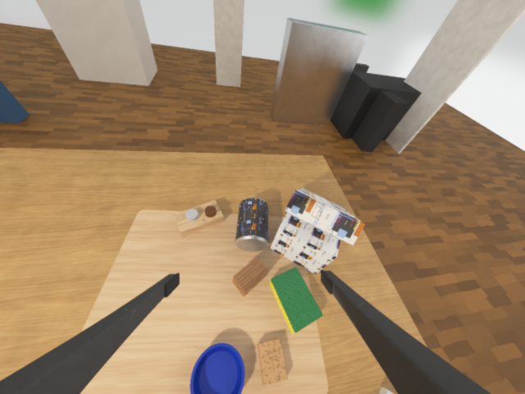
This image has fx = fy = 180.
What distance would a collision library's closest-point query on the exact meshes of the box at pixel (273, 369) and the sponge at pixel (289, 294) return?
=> 2.5 centimeters
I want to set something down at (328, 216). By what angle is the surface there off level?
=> 49 deg
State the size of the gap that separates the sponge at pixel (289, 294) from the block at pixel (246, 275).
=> 1.3 centimeters
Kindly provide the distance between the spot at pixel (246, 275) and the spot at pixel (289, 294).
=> 9.3 centimeters
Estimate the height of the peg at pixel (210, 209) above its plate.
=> 1.2 centimeters
